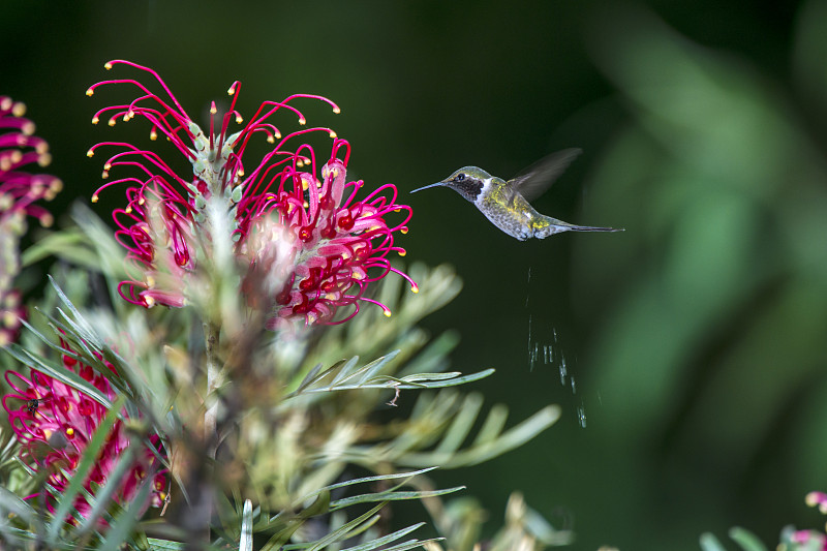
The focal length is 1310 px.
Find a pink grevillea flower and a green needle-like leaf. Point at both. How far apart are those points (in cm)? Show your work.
Pink grevillea flower: pixel (248, 212), depth ≈ 56.1 cm
Green needle-like leaf: pixel (84, 468), depth ≈ 46.0 cm
Offset across the image ≈ 10.5 cm
Depth offset = 56.1 − 46.0 = 10.1 cm
Straight-line distance = √(offset across the image² + depth offset²) = √(10.5² + 10.1²) = 14.6 cm
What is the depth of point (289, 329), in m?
0.57
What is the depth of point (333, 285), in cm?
59.0
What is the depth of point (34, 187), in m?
0.69
